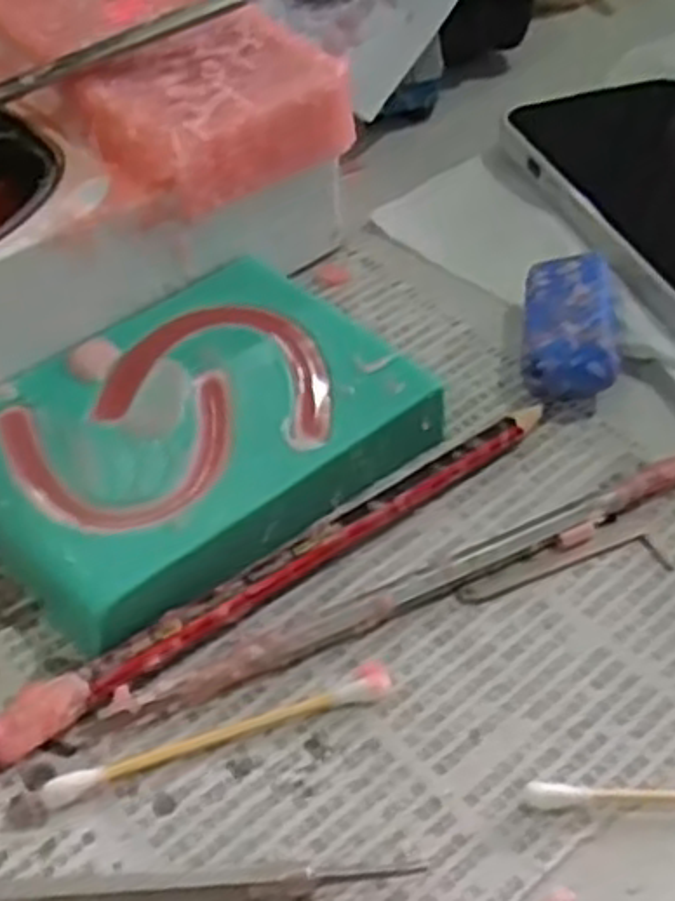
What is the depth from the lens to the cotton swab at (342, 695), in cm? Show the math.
Edge pixels: (40, 802), (391, 675)
Physical size across the view ≈ 7.7 cm
Size in pixels = √((391 − 40)² + (802 − 675)²) = 373 px
Focal length ≈ 1060 px
Depth = focal length × physical size ÷ size in pixels = 1060 × 7.7 ÷ 373 = 21.9 cm
